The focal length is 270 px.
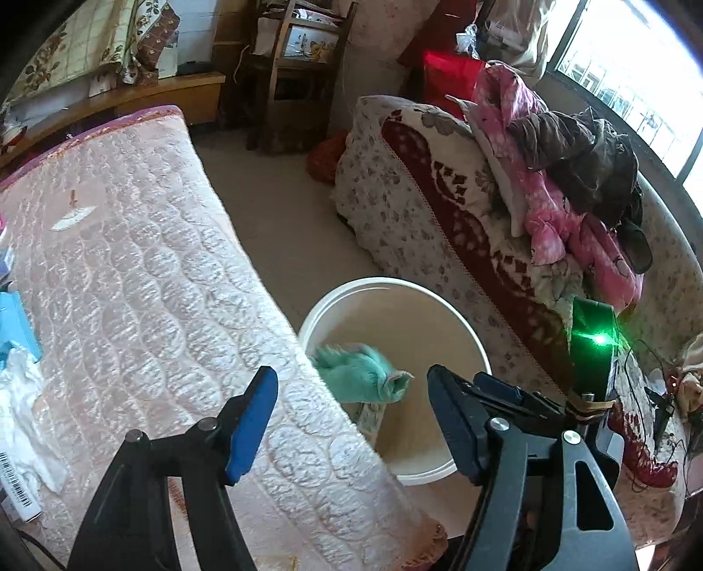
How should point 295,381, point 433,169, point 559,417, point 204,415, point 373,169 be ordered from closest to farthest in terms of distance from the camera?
point 559,417 < point 204,415 < point 295,381 < point 433,169 < point 373,169

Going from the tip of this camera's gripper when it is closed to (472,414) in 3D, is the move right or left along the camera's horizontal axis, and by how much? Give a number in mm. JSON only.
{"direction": "right", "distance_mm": 41}

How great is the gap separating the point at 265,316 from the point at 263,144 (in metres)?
1.29

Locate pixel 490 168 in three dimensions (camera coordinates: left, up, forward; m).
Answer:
(-0.338, 0.325, 0.532)

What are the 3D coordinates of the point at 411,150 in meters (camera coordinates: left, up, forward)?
(-0.148, 0.366, 0.570)

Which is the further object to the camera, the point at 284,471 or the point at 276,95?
the point at 276,95

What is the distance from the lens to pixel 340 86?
1.07 m

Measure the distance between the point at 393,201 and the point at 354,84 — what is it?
0.95 metres

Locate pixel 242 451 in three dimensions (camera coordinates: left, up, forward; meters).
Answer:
(0.034, -0.048, 0.072)

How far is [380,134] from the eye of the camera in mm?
638

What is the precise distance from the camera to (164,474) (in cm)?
5.7

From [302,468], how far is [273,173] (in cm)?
121.3

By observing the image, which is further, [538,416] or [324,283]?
[324,283]

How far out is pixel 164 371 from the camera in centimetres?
14.3

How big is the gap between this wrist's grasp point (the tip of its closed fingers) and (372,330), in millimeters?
313

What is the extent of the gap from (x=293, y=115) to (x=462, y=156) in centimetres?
94.0

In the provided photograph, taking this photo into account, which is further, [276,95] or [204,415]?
[276,95]

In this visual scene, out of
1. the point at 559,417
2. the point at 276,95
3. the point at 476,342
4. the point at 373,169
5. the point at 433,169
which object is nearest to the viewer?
the point at 559,417

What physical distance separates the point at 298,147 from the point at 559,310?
133.6 cm

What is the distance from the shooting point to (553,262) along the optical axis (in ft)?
1.57

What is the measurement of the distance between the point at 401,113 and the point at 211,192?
1.775 feet

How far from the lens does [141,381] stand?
133mm

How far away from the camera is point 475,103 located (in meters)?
0.51

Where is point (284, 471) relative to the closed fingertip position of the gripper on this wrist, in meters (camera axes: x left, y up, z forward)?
(0.040, -0.066, 0.004)

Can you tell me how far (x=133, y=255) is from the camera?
0.18 meters

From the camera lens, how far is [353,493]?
13.7cm

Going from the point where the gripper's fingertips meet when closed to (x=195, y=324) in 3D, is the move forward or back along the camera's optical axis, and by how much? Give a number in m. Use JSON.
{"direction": "forward", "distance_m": 0.039}
